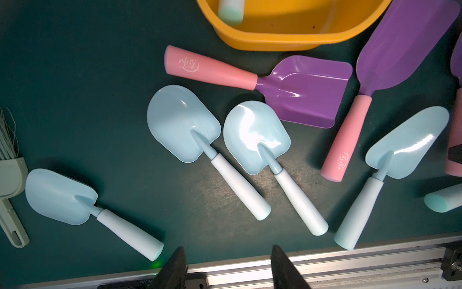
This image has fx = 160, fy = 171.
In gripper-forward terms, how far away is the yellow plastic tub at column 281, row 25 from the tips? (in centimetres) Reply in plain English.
Along the gripper's pointing direction, the yellow plastic tub at column 281, row 25 lies ahead of the fingertips by 16.2 centimetres.
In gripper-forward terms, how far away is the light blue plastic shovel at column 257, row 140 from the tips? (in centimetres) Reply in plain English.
Along the gripper's pointing direction, the light blue plastic shovel at column 257, row 140 lies ahead of the fingertips by 13.2 centimetres.
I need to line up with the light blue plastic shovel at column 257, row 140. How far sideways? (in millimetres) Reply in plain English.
The left/right displacement of the light blue plastic shovel at column 257, row 140 relative to the tool tip is 38 millimetres right.
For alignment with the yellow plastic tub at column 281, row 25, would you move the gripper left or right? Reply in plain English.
Relative to the gripper, the yellow plastic tub at column 281, row 25 is on the right.
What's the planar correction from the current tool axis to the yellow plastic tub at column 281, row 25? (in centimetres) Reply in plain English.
The alignment correction needed for the yellow plastic tub at column 281, row 25 in the gripper's own frame is 6.0 centimetres right and 12.5 centimetres up.
